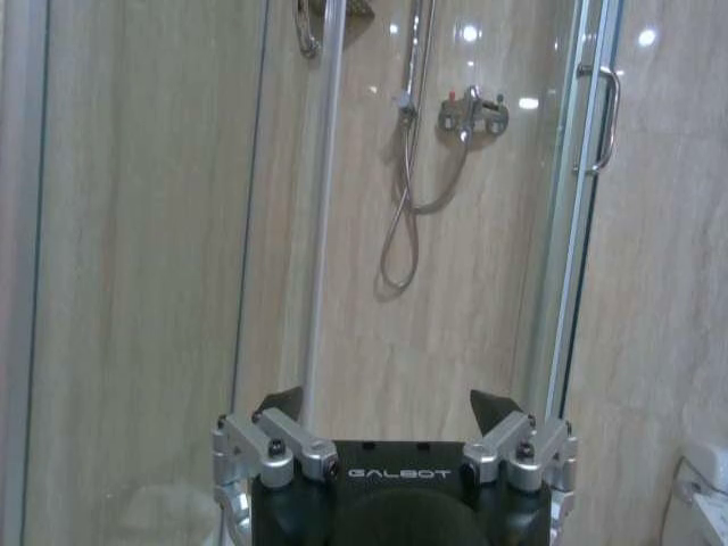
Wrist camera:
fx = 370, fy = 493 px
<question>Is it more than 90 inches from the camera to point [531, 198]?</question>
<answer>No</answer>
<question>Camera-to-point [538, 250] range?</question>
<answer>Approximately 43.3 inches</answer>
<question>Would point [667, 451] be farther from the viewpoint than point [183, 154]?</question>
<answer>Yes</answer>
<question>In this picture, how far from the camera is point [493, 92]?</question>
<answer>Approximately 45.0 inches</answer>
